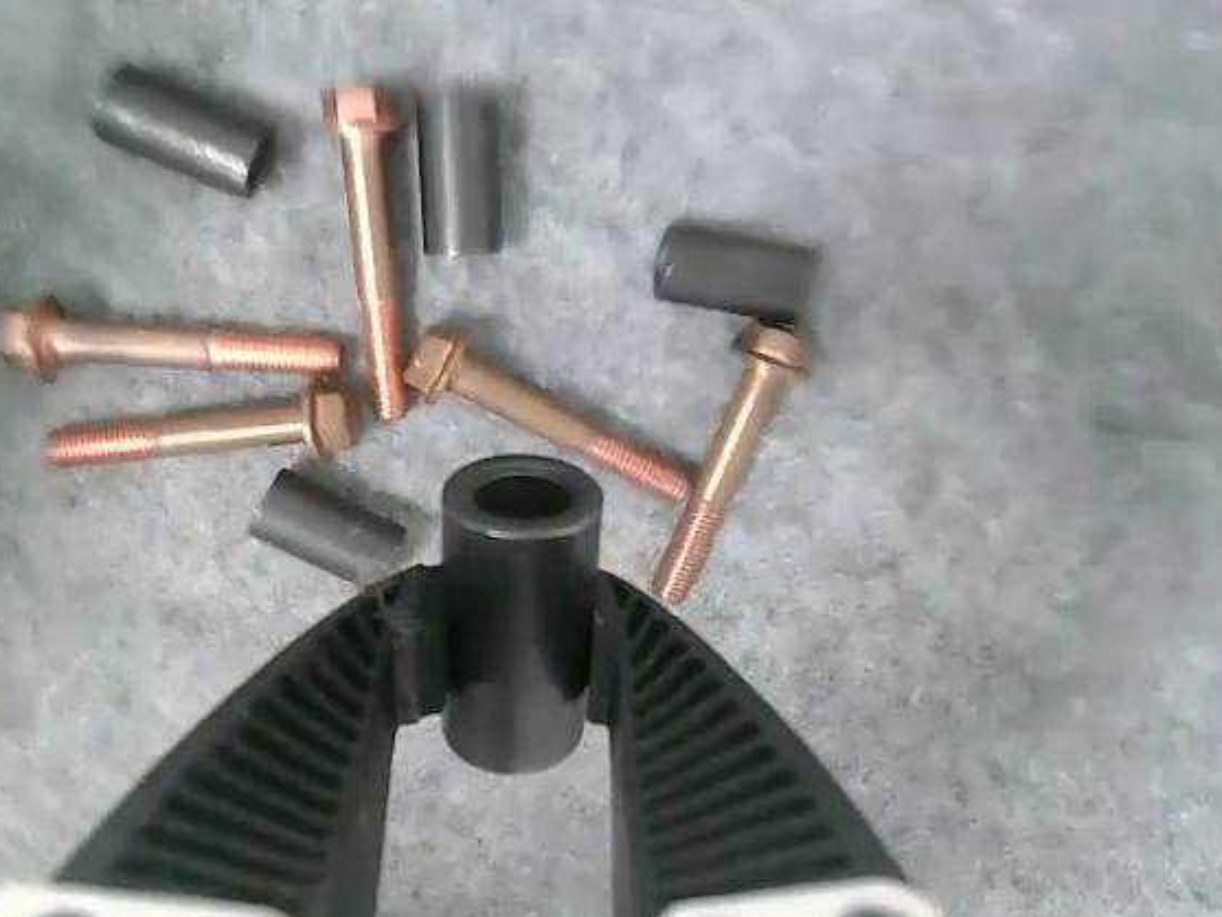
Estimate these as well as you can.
- How much jaw opening does the short black tubular sleeve at (x=510, y=558) require (centimetres)?
- Roughly 1.8 cm
- Along whichever side is longest, how long is the short black tubular sleeve at (x=510, y=558) (centimetres)?
- Roughly 4.2 cm
